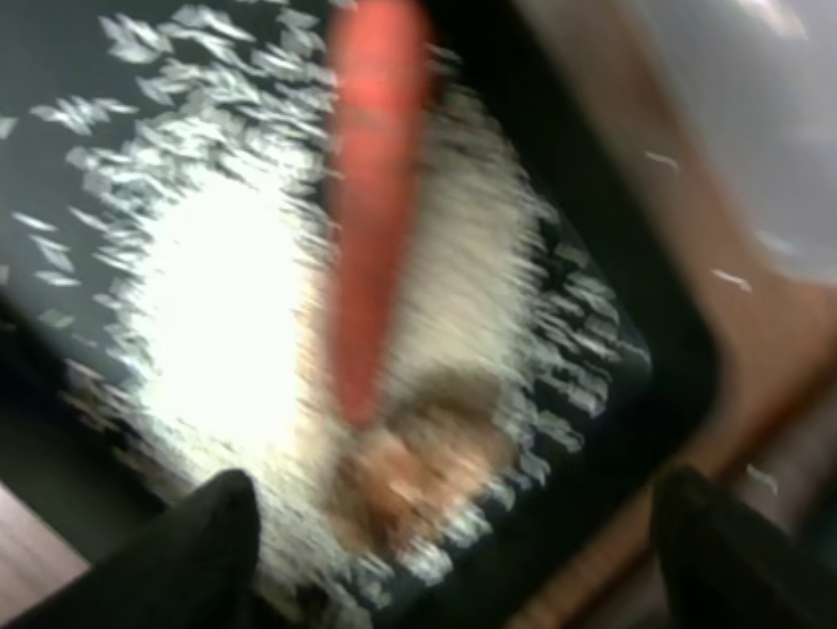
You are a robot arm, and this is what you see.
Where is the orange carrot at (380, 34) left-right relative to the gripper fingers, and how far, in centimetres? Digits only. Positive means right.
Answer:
-2
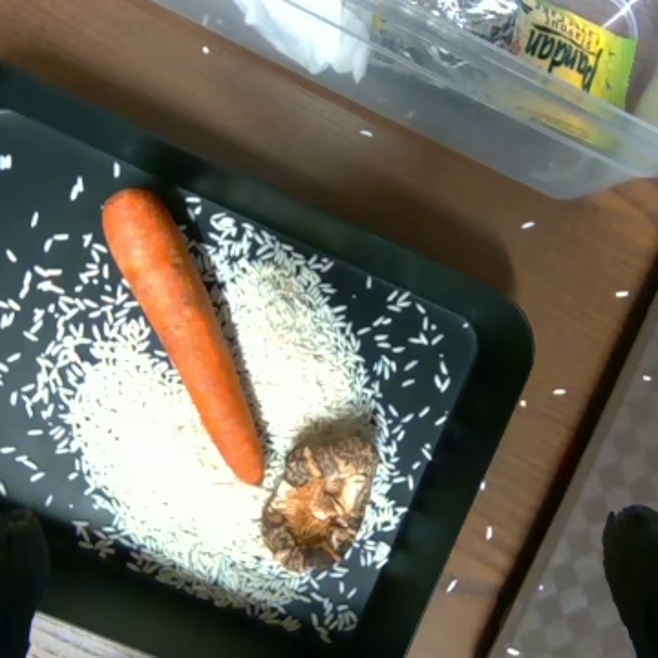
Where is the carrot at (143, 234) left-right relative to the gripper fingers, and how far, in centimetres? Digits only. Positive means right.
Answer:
-7
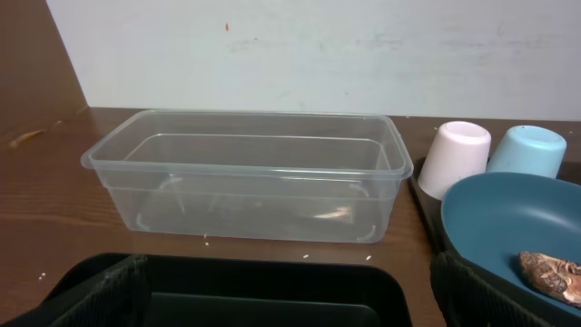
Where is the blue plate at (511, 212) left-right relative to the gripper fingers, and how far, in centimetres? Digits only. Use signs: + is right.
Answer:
+24
